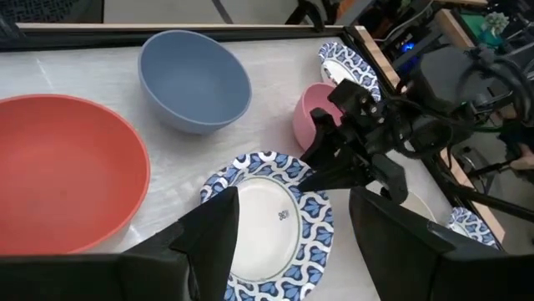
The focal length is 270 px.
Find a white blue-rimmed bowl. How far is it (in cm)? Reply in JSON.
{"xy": [286, 226], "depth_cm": 40.2}
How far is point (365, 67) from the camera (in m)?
0.74
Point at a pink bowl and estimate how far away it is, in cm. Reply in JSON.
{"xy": [314, 99], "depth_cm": 52.4}
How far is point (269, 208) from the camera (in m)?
0.40
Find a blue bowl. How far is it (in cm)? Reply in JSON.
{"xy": [195, 83], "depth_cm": 43.3}
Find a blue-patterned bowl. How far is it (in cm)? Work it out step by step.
Position in the image: (464, 224)
Edge pixels: (451, 216), (491, 233)
Size in pixels = √((491 - 451)² + (233 - 216)²) = 43 px
True size ≈ 9.7 cm
Distance from the camera = focal length × true size / size in pixels = 270 × 9.7 / 43 = 60.9 cm
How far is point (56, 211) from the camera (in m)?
0.28
